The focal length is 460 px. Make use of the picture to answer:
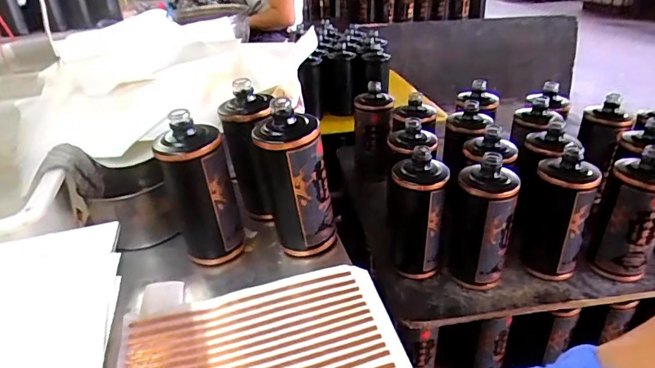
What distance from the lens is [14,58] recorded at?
1.410m

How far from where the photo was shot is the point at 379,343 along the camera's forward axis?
1.487 ft

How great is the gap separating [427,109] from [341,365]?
20.92 inches

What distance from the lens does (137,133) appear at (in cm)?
73.9

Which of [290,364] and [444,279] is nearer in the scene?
[290,364]

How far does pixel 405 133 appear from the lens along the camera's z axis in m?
0.722

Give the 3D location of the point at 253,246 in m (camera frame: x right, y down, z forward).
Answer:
(-0.101, 0.085, 0.623)

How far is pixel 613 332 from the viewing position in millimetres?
694

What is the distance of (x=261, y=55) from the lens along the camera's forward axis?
77.9cm

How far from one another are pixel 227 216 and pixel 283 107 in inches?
6.20

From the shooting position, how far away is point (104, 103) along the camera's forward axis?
77.2 centimetres

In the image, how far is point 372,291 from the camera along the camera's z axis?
51.0 centimetres

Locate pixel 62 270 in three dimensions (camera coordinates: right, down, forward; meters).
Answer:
(-0.237, 0.078, 0.408)

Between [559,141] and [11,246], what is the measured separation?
718 millimetres

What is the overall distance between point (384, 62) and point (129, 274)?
92.1cm

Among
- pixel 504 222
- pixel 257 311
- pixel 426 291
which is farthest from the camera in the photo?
pixel 426 291

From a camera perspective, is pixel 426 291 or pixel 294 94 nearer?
pixel 426 291

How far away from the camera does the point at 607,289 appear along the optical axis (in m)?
0.654

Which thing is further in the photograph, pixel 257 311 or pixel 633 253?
pixel 633 253

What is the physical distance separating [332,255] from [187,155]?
8.58 inches

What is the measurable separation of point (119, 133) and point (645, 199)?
0.778m

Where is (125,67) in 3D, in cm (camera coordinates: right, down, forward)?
(-40.7, -23.5, 93.0)

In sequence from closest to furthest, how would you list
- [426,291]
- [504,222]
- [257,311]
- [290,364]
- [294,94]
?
[290,364]
[257,311]
[504,222]
[426,291]
[294,94]
